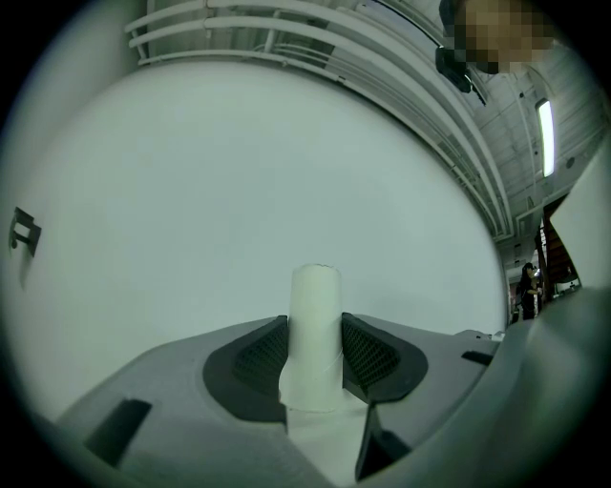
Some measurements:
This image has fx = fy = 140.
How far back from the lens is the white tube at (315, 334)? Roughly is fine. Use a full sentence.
The depth of the white tube at (315, 334) is 10 centimeters.
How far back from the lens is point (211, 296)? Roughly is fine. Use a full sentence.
The depth of point (211, 296) is 19 centimeters.
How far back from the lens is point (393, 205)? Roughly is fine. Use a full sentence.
The depth of point (393, 205) is 42 centimeters.
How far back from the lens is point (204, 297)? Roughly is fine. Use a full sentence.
The depth of point (204, 297) is 18 centimeters.
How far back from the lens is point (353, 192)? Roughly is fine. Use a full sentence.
The depth of point (353, 192) is 36 centimeters.
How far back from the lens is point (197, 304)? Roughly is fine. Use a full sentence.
The depth of point (197, 304) is 18 centimeters.
